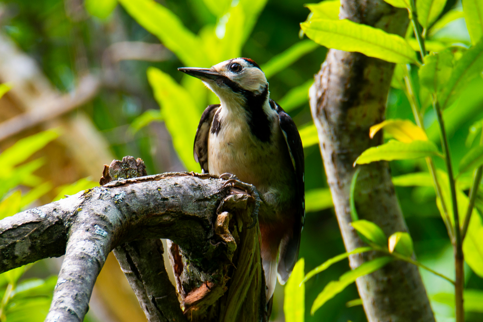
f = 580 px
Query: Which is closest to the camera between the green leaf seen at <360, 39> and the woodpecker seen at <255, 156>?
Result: the green leaf
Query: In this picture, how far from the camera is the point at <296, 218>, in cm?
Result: 44 cm
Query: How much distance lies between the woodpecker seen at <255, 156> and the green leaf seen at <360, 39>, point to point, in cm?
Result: 12 cm
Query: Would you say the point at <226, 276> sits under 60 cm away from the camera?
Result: yes
